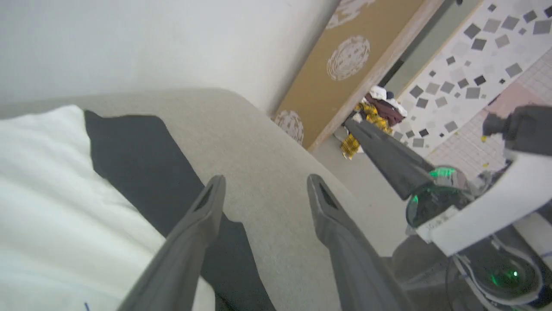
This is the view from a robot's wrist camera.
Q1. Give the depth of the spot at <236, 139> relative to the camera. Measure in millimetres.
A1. 375

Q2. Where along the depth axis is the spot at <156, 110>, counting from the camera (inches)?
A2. 13.2

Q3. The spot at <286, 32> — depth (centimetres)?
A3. 69.8

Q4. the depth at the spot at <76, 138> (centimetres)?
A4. 23.9

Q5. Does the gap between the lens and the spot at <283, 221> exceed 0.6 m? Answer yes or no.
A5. no

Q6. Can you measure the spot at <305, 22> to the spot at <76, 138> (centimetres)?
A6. 72.6

